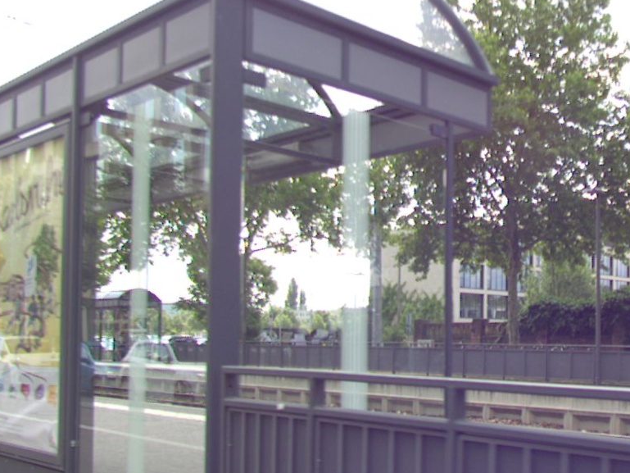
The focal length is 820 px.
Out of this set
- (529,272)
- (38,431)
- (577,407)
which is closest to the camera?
(38,431)

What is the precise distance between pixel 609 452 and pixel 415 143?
28.7ft

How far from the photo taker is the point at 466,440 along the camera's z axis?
42.9 ft

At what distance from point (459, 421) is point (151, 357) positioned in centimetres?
1313

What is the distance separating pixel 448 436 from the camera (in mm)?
13436

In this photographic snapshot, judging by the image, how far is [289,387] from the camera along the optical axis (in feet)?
68.7

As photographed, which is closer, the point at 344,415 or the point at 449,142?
the point at 449,142

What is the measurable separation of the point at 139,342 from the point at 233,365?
0.73 metres

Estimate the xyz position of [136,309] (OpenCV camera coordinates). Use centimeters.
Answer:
(-83, 35, 412)

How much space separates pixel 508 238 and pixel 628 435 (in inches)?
738

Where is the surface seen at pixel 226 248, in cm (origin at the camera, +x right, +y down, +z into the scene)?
(-36, 6, 358)

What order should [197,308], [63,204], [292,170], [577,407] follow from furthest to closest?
1. [577,407]
2. [292,170]
3. [63,204]
4. [197,308]

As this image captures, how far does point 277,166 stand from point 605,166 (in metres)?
25.6

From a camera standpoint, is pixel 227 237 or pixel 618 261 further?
pixel 618 261

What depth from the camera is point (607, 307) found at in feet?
125

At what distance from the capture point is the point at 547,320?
135 feet

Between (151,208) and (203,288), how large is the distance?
71cm

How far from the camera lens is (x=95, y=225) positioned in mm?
4716

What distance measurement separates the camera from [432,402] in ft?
55.8

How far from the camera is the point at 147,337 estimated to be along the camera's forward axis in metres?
4.05

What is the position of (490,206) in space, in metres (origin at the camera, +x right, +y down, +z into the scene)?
(7.03, -1.20, 32.47)

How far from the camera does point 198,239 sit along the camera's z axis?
3485mm

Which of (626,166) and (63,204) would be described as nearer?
(63,204)
